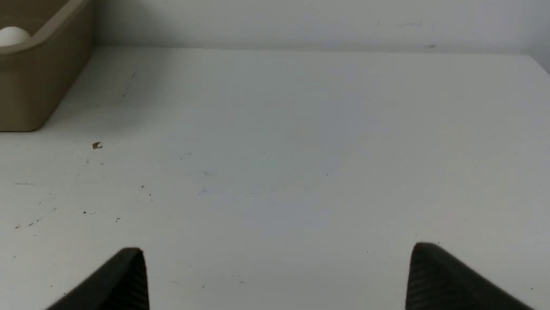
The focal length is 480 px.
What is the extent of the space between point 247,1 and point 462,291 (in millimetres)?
512

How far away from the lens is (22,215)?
34.2 cm

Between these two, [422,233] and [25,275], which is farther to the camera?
[422,233]

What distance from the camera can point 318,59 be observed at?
0.56 m

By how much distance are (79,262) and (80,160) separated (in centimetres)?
11.5

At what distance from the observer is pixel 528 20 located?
580 millimetres

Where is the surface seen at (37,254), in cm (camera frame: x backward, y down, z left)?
(-31.3, 6.5, 15.5)

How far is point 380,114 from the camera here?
465mm

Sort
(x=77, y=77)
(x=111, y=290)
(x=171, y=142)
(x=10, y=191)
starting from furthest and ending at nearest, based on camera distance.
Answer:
(x=77, y=77)
(x=171, y=142)
(x=10, y=191)
(x=111, y=290)

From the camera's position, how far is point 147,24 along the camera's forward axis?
1.869 ft

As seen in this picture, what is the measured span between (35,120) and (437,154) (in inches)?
13.79

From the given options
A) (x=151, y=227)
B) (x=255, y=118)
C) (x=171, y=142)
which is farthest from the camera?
(x=255, y=118)

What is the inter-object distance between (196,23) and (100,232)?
1.050ft

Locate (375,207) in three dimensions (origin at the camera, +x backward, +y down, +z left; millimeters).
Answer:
(-358, 39, -74)

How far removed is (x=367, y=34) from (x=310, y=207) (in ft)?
1.00

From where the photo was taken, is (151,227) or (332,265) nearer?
(332,265)

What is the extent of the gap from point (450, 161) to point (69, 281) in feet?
0.99

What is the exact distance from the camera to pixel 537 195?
1.229 ft

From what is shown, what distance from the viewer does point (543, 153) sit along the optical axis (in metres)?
0.42

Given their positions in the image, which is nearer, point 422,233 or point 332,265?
point 332,265

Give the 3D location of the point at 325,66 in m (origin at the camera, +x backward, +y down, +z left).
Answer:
(-0.546, -0.099, -0.057)

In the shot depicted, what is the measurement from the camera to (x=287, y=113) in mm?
463

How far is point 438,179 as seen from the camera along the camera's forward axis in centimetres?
38.8
